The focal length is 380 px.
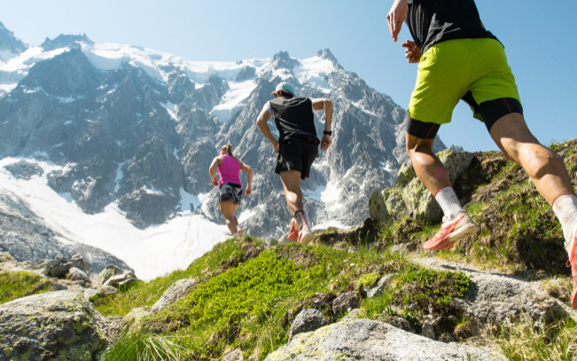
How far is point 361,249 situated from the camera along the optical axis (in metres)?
6.63

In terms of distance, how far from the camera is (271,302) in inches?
181

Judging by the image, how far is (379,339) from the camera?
2.73m

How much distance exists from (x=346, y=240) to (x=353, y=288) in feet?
13.5

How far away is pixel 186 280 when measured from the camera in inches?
305

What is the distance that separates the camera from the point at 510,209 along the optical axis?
4.72m

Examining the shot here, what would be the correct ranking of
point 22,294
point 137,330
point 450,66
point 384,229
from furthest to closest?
point 22,294 > point 384,229 > point 137,330 > point 450,66

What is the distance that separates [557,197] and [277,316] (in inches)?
114

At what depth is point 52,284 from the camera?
465 inches

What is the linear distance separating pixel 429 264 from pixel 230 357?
2577mm

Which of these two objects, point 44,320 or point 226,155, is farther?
point 226,155

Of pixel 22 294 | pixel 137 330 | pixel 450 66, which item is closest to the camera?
pixel 450 66

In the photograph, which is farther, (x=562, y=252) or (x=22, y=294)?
(x=22, y=294)

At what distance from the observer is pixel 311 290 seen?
459 centimetres

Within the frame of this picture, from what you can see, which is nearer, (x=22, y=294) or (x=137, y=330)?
(x=137, y=330)

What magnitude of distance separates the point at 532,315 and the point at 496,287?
0.38 metres

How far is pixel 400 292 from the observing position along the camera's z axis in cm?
354

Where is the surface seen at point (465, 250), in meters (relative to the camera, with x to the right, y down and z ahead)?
(2.38, 0.93, 4.90)

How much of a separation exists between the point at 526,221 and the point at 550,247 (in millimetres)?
465

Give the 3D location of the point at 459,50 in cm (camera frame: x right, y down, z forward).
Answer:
(176, -133, 369)

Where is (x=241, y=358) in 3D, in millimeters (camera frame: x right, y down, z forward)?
(-449, 1759, 3827)

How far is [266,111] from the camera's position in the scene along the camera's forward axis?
29.5 feet

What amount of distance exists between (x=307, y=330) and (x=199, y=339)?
143cm
